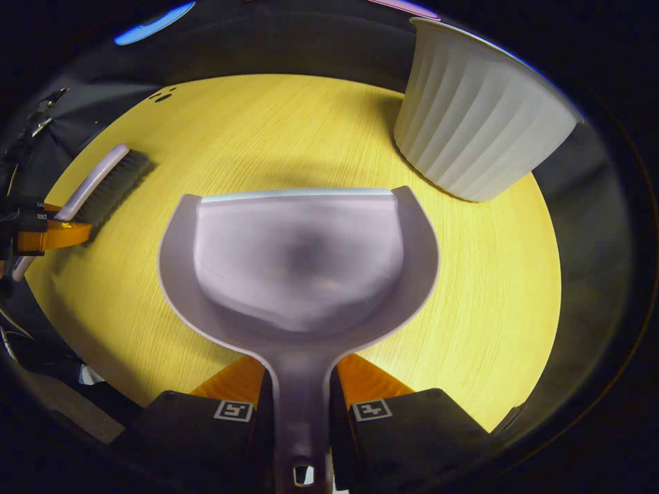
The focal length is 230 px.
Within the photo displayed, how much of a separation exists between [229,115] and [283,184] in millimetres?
213

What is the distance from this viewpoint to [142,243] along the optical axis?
0.187 meters

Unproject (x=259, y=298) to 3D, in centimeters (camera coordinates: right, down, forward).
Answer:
(-5.5, 4.7, 16.4)

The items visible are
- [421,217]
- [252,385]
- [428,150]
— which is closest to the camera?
[252,385]

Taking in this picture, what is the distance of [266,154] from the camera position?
0.247 meters

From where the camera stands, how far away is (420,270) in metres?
0.156

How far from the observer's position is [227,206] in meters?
0.180

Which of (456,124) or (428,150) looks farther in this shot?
(428,150)

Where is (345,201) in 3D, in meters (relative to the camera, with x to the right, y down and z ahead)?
(0.015, -0.045, 0.190)

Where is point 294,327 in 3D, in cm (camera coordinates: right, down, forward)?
(-2.6, 7.1, 15.8)

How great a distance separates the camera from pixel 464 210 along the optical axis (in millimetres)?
245

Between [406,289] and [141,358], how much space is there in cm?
27.7

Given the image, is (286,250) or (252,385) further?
(286,250)

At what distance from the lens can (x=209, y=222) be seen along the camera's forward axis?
0.580 ft

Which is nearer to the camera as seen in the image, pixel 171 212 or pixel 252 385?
pixel 252 385

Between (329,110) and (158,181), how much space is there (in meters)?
0.291

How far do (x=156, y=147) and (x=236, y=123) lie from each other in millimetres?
149

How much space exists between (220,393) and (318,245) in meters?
0.143

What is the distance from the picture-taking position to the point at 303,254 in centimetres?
18.0

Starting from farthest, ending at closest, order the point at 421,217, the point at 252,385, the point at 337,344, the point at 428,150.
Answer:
the point at 428,150
the point at 421,217
the point at 337,344
the point at 252,385

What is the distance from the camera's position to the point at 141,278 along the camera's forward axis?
6.81 inches

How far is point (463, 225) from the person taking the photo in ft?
0.775
